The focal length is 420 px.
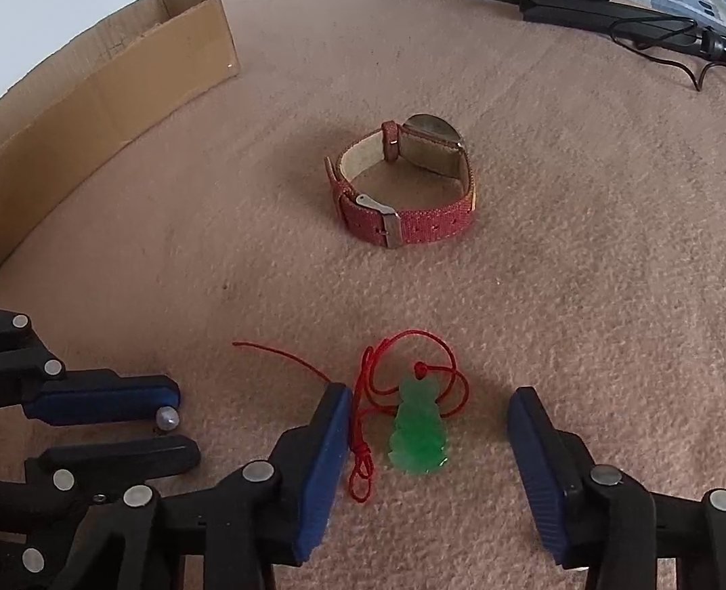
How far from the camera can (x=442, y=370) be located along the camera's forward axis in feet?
0.418

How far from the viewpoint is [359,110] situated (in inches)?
8.20

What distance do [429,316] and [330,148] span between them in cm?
10.3

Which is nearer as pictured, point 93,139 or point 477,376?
point 477,376

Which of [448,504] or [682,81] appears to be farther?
[682,81]

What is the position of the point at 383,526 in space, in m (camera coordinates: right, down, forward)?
(0.004, 0.066, 0.106)

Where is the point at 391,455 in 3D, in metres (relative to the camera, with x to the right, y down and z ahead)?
(0.007, 0.047, 0.115)

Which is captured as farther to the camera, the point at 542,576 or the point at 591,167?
the point at 591,167

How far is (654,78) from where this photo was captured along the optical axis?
0.672ft

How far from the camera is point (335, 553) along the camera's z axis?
0.104 m

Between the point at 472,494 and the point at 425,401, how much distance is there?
3.1 centimetres

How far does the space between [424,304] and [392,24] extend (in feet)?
0.811

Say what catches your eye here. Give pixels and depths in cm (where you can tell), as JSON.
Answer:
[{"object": "green pendant", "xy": [418, 431], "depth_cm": 11.6}, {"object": "red-strapped watch", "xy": [404, 196], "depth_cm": 17.0}, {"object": "red cord", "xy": [357, 431]}, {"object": "cardboard box", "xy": [84, 112]}]

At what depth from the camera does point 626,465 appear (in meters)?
0.100

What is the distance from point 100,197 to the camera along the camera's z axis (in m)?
0.211

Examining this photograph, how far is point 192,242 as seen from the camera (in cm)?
17.4

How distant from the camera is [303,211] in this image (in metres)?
0.173

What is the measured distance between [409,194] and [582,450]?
0.398 ft
